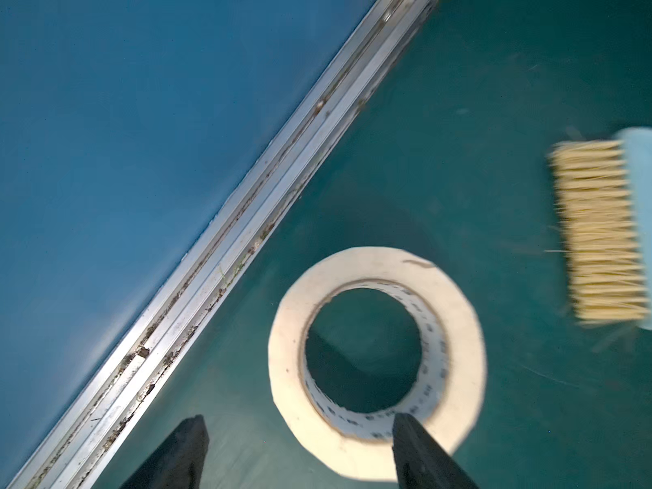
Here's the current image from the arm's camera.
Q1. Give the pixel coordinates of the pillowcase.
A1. Can't see any pillowcase.

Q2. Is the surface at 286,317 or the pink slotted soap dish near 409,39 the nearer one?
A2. Pink slotted soap dish not visible.

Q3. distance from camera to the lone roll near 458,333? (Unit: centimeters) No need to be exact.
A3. Around 15cm.

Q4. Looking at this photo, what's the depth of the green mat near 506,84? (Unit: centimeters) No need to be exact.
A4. Around 21cm.

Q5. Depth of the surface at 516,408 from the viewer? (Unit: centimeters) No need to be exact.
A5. Around 18cm.

